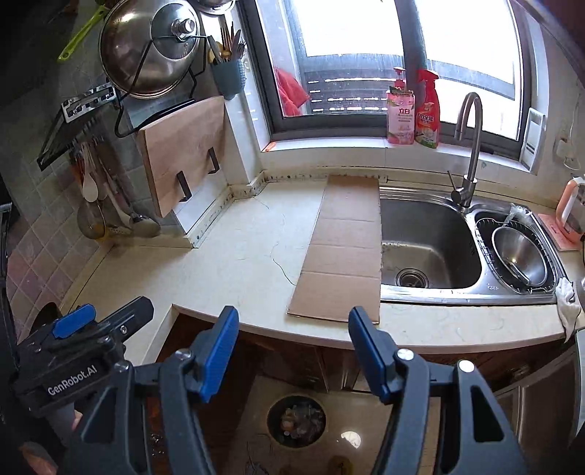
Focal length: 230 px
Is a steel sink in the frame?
Yes

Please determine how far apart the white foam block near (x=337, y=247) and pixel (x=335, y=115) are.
I can't answer that: there isn't a white foam block in the photo.

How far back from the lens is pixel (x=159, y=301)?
18.3 inches

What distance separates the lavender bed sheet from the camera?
I don't see any lavender bed sheet in this image.

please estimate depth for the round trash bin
28.3 inches

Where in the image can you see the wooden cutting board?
(x=183, y=154)

